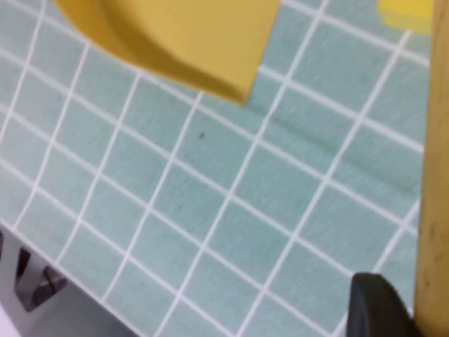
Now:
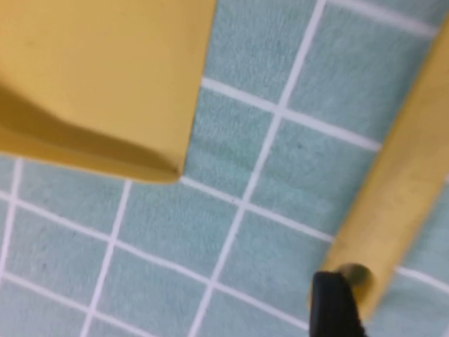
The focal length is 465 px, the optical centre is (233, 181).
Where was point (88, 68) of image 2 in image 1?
[243, 76]
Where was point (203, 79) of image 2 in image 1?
[314, 91]
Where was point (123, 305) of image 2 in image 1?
[226, 245]
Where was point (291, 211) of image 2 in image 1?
[358, 189]
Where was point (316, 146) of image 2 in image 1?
[383, 144]
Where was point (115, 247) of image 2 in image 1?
[230, 200]
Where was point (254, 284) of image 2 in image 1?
[323, 242]
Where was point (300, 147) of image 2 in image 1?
[371, 143]
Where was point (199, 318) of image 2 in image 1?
[278, 263]
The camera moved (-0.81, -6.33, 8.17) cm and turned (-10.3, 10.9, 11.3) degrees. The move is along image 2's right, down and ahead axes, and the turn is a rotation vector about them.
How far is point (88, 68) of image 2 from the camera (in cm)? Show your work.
Same point in image 1: (243, 76)
Lens distortion: small
Without the rotation = (243, 76) rotated by (10.3, -10.9, -11.3) degrees = (121, -10)
Disparity in y = -10 - 68 = -78 px
Pixels from centre = -10 - 181 = -191 px
Depth = (focal length · move down - pixels from centre · move ahead) / disparity = (465 · (-6.33) - (-191) · 8.17) / (-78) = (-2943.45 - (-1560.47)) / (-78) = -1382.98 / (-78) = 17.7 cm
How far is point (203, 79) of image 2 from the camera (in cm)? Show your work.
Same point in image 1: (314, 91)
Lens distortion: small
Without the rotation = (314, 91) rotated by (10.3, -10.9, -11.3) degrees = (199, -4)
Disparity in y = -4 - 79 = -83 px
Pixels from centre = -4 - 181 = -185 px
Depth = (focal length · move down - pixels from centre · move ahead) / disparity = (465 · (-6.33) - (-185) · 8.17) / (-83) = (-2943.45 - (-1511.45)) / (-83) = -1432 / (-83) = 17.3 cm
